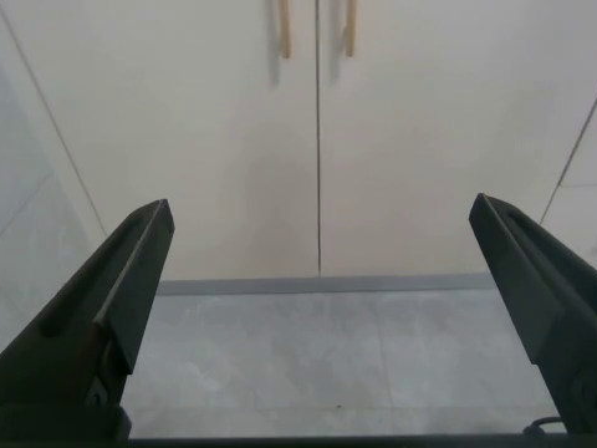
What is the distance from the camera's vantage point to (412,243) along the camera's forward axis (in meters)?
0.827

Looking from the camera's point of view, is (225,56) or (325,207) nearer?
(225,56)

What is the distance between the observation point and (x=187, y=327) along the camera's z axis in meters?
0.934

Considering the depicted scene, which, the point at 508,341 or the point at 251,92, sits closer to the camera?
the point at 251,92

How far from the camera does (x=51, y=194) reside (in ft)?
2.200

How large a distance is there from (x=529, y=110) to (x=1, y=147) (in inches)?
30.67

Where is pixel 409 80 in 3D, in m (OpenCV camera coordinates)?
(0.163, -0.210, 0.595)

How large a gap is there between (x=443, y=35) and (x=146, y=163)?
49.7 centimetres

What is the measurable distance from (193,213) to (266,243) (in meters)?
0.157

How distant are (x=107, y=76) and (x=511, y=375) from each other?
3.034 ft

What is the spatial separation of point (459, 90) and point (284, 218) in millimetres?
369

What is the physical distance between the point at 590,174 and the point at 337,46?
510mm

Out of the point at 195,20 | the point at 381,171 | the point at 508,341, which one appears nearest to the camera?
the point at 195,20

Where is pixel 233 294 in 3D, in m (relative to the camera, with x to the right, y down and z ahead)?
(-0.160, 0.172, 0.992)

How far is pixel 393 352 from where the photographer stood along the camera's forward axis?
0.877 meters

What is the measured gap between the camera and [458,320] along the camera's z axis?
929 millimetres

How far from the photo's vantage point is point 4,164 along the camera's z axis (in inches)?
22.09

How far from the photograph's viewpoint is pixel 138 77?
1.915ft

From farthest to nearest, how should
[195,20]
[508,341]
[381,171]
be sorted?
[508,341] > [381,171] > [195,20]

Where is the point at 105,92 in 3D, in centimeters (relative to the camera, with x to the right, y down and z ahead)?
(-28.7, -19.5, 59.6)

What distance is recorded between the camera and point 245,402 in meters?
0.808

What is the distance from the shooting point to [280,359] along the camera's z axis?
875 millimetres
